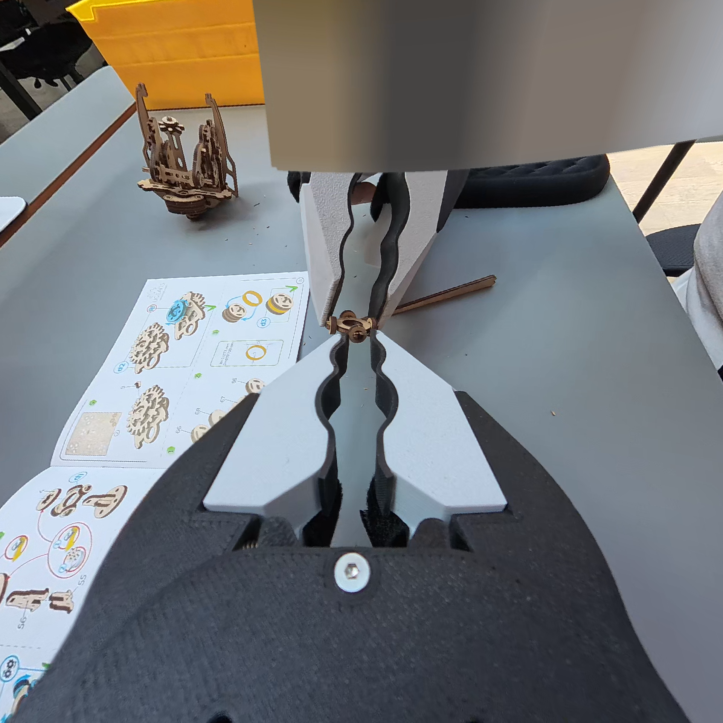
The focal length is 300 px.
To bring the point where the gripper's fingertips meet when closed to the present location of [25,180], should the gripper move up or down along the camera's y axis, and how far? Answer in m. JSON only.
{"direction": "up", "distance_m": 0.207}

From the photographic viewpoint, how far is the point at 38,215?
326mm

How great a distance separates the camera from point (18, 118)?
2.605 metres

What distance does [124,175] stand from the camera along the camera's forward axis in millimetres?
353

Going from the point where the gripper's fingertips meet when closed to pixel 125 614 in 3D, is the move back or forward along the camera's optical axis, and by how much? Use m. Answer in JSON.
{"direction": "back", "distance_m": 0.104}

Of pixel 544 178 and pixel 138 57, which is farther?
pixel 138 57

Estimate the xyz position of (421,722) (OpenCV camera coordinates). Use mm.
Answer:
(7, 44, 37)

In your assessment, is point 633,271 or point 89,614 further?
point 633,271

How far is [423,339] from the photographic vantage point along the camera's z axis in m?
0.203

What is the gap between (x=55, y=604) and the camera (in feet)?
0.434

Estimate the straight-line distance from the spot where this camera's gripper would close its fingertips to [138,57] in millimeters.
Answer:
518

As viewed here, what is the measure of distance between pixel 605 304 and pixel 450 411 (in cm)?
18.6

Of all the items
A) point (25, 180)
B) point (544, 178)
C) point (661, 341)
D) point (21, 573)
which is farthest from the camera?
point (25, 180)

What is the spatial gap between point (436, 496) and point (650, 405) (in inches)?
6.89

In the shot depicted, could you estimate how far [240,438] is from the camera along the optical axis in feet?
0.262

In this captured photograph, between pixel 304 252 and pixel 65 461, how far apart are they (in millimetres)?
213

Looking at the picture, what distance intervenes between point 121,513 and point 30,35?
314.9 cm

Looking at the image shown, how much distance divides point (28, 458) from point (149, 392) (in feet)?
0.254

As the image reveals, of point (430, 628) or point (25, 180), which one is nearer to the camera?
point (430, 628)

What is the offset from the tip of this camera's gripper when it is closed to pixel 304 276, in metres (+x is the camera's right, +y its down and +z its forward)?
(-0.045, -0.053, 0.088)

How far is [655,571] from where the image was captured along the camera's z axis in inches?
5.17

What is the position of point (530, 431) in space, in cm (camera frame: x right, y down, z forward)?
(9.2, 3.8, 16.6)

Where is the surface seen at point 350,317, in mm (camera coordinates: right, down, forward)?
(-6, -22, 152)

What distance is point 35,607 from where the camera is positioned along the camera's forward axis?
13.2 cm

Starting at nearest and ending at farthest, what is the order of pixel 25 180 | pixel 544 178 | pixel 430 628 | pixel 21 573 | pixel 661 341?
pixel 430 628, pixel 21 573, pixel 661 341, pixel 544 178, pixel 25 180

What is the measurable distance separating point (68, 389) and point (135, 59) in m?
0.448

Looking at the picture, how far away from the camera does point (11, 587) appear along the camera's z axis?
13.7 centimetres
